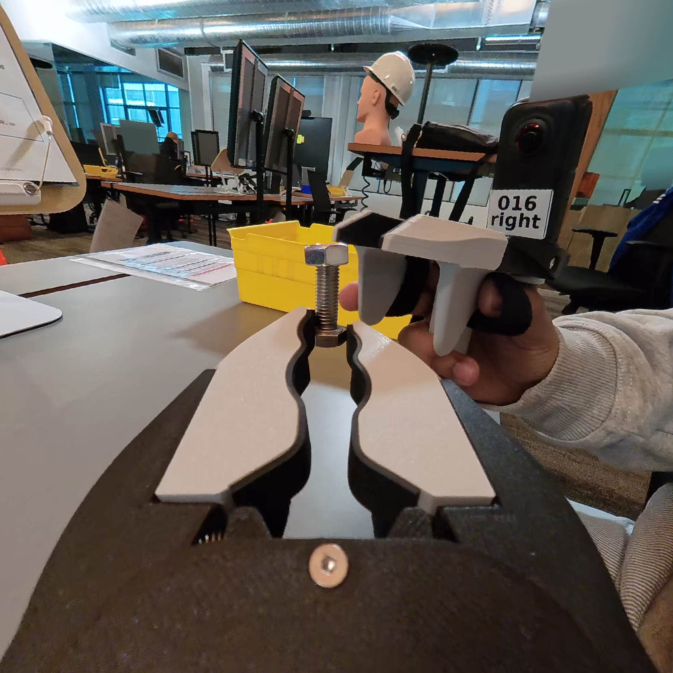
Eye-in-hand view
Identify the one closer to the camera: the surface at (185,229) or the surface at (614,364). The surface at (614,364)
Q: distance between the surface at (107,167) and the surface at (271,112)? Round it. 358 cm
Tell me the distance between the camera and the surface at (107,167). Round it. 373 cm
